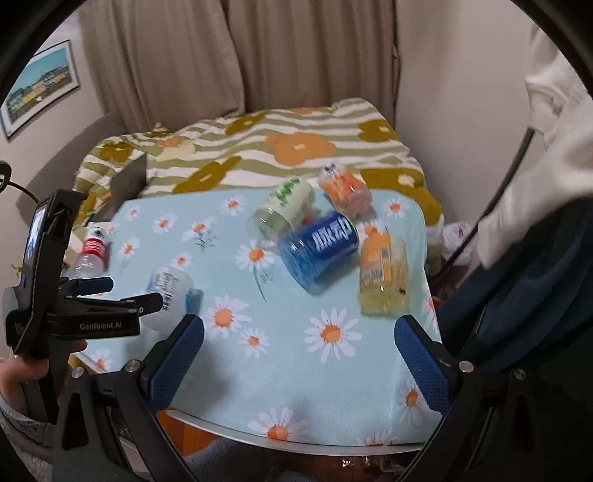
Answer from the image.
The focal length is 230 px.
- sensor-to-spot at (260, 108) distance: 52.4 in.
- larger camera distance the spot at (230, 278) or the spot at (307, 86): The spot at (307, 86).
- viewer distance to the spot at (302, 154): 33.6 in.
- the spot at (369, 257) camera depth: 9.8 in.
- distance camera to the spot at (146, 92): 44.7 in.
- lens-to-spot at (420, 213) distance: 12.6 in.
